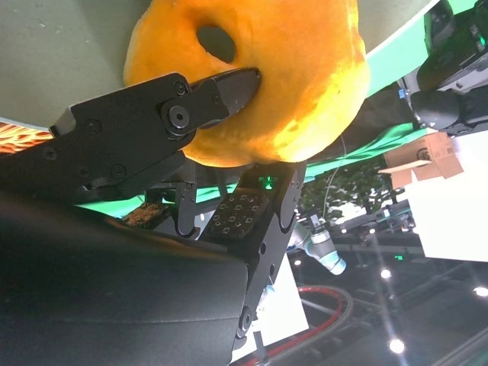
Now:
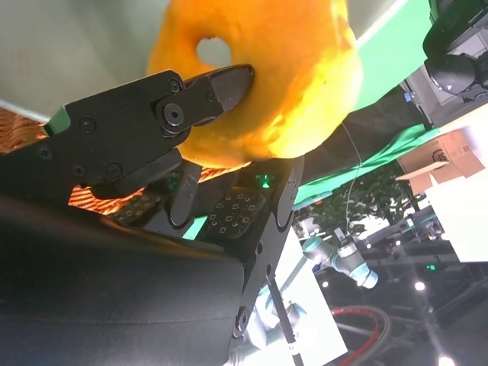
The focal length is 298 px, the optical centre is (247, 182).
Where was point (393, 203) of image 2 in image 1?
[372, 194]
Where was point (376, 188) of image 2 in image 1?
[359, 177]
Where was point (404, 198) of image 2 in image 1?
[384, 190]
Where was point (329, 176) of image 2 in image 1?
[313, 164]
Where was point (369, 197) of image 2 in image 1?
[351, 184]
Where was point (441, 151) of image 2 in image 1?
[426, 150]
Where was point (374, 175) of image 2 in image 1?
[359, 165]
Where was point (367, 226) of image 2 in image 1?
[345, 213]
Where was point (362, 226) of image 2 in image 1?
[340, 212]
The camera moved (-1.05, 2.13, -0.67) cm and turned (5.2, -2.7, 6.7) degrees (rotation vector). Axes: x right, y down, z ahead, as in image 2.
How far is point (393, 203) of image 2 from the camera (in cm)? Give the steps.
Match in image 1: (372, 194)
Lens distortion: small
Corrected for the turn = (372, 194) rotated by (-5.2, 2.7, -6.7) degrees = (392, 206)
Parallax in y = 206 - 203 = 3 px, too small to triangulate
Depth ~ 433.9 cm
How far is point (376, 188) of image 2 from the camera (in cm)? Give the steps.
Match in image 1: (359, 177)
Lens distortion: small
Corrected for the turn = (359, 177) rotated by (-5.2, 2.7, -6.7) degrees = (376, 190)
Parallax in y = 190 - 188 = 2 px, too small to triangulate
Depth ~ 436.6 cm
